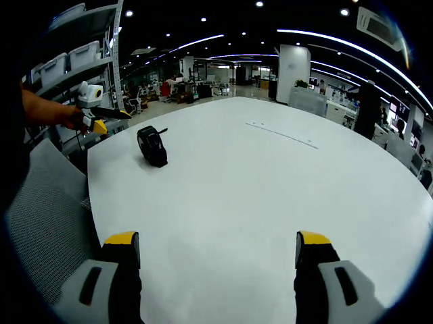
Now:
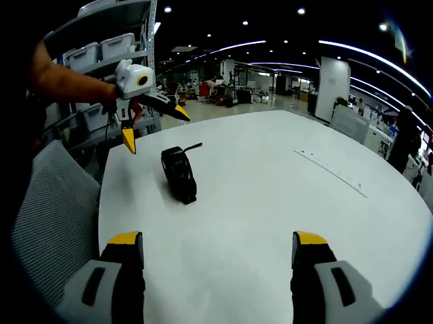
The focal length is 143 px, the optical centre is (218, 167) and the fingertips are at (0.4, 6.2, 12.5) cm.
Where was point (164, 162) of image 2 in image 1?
[140, 138]
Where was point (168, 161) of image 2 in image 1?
[143, 136]
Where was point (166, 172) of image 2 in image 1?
[142, 148]
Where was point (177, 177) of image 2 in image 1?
[151, 146]
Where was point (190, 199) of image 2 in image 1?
[163, 162]
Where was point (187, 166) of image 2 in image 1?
[158, 137]
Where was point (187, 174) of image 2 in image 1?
[158, 143]
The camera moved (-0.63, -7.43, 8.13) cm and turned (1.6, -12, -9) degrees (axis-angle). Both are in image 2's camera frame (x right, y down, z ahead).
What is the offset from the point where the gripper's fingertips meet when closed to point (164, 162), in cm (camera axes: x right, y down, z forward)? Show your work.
Same point in image 1: (140, 138)
Lens distortion: too large to triangulate
Depth ≈ 25.6 cm
Right of the camera ≈ -10.3 cm
Down from the camera ≈ -0.9 cm
From the fingertips = (right, down, depth) − fingertips = (-10.3, -0.9, 25.6) − (0.4, 6.2, 12.5) = (-10.7, -7.1, 13.1) cm
Between the fingers? no
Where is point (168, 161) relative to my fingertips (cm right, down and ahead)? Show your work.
Same point in image 1: (143, 136)
Lens distortion: too large to triangulate
Depth ≈ 24.1 cm
Right of the camera ≈ -8.8 cm
Down from the camera ≈ -1.0 cm
From the fingertips = (right, down, depth) − fingertips = (-8.8, -1.0, 24.1) − (0.4, 6.2, 12.5) = (-9.2, -7.2, 11.6) cm
Between the fingers? no
